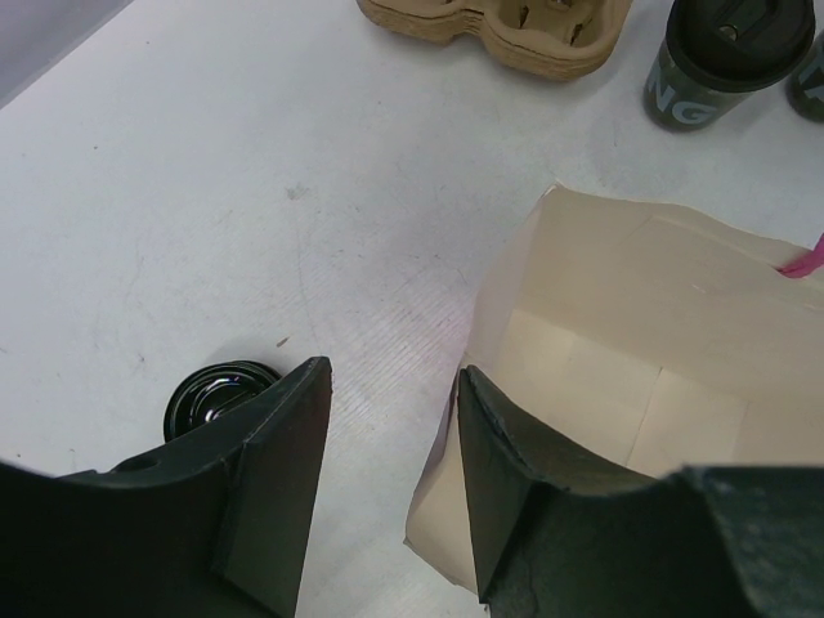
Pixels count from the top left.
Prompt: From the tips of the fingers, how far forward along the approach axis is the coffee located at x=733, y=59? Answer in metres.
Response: Estimated 0.243m.

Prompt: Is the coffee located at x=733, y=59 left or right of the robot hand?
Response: Right, I think.

